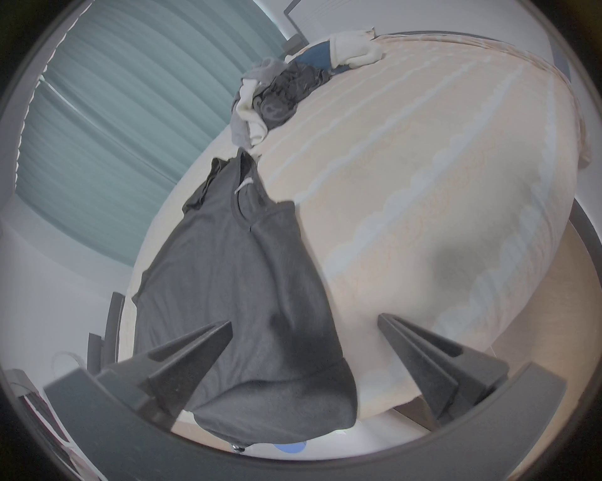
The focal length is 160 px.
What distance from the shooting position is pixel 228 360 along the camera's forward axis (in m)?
0.113

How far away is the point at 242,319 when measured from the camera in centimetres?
12.6

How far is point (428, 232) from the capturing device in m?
0.083

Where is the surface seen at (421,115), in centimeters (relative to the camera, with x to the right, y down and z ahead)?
(12.8, -13.2, 11.9)

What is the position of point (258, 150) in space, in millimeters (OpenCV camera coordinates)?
(-83, -181, 292)

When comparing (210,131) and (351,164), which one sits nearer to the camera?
(351,164)

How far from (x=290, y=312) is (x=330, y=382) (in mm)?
49

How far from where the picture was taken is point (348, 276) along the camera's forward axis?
0.101 metres

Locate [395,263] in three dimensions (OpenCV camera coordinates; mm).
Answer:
(57, 13, 88)

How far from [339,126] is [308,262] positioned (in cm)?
18.5

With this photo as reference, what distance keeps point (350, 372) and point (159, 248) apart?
64.8 centimetres

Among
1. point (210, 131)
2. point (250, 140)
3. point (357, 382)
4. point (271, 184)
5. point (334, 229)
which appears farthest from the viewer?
point (210, 131)

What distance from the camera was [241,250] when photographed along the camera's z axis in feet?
0.550

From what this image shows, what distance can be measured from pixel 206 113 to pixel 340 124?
156.6 cm

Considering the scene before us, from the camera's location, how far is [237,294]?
0.470 feet

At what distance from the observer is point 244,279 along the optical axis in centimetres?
14.7

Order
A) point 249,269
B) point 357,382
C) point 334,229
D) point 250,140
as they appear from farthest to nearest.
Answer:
point 250,140 > point 249,269 > point 334,229 > point 357,382

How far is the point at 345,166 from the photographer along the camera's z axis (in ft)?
0.474

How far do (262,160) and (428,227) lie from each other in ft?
0.845

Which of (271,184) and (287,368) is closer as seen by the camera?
(287,368)

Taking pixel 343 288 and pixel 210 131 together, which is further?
pixel 210 131

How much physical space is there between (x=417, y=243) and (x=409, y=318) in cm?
4.4

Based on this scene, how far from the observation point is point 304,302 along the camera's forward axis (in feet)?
0.329
